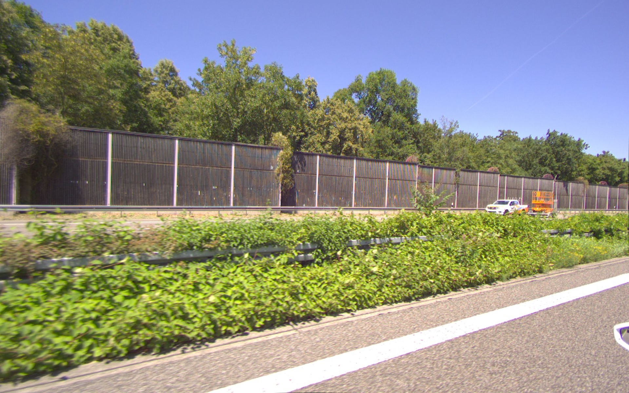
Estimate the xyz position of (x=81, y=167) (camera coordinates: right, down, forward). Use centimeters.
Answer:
(-1510, -193, 2066)

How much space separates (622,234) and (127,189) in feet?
87.9

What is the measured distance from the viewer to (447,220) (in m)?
7.54

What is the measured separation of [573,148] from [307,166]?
52.6 m

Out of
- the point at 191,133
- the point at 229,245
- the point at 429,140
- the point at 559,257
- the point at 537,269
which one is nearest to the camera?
the point at 229,245

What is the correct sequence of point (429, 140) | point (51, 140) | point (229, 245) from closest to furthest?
1. point (229, 245)
2. point (51, 140)
3. point (429, 140)

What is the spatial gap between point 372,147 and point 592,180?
52.5 m

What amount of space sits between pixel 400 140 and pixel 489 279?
47439mm

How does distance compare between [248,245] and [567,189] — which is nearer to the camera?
[248,245]

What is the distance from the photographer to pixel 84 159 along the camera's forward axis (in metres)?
20.7

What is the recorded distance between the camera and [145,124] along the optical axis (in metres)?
31.3

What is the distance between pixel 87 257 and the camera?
3.78m

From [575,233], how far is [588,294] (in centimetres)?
678

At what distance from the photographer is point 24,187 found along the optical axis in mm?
19328

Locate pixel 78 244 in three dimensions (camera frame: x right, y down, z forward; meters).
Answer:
(-2.89, 0.53, 3.90)

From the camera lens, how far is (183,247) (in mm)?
4446

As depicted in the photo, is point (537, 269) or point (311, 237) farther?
point (537, 269)

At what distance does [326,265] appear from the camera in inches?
193

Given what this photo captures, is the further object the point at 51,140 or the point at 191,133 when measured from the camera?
the point at 191,133

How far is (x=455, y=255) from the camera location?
6.31 metres

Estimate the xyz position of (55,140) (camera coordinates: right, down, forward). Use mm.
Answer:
(-15936, -3404, 19677)

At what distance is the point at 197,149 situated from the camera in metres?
23.7

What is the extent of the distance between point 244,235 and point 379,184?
29.2 m
